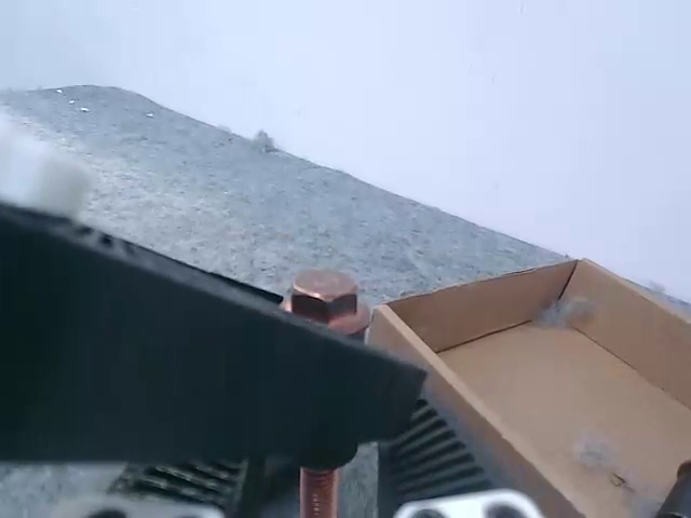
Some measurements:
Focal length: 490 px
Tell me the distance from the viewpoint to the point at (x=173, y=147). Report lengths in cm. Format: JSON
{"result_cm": 53.8}

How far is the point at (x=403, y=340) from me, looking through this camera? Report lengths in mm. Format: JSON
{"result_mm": 217}

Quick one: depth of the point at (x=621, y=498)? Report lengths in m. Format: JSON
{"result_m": 0.214}

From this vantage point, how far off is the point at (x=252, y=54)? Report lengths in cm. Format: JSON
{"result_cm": 55.9}

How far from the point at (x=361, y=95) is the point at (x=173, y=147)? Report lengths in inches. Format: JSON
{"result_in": 8.4}

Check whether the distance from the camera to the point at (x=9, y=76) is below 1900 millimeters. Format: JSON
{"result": true}

